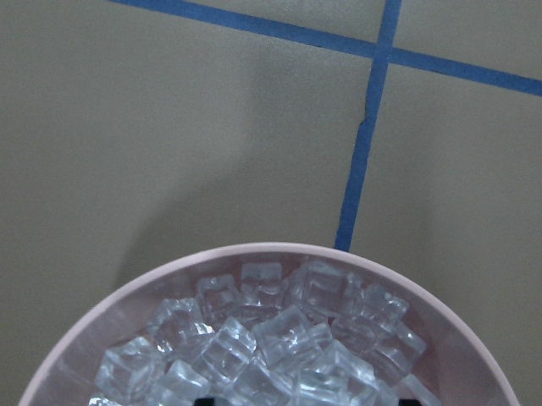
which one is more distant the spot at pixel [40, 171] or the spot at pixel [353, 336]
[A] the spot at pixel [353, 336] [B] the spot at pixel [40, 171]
[B]
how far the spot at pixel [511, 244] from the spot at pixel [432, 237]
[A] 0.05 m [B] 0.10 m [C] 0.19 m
[A]
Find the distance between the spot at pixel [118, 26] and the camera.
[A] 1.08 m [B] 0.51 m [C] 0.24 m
[C]
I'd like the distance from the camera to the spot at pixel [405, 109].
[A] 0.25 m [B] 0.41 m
[A]
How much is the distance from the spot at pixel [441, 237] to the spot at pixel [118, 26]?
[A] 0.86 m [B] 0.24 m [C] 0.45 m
[B]
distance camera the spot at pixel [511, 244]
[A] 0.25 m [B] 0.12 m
[A]
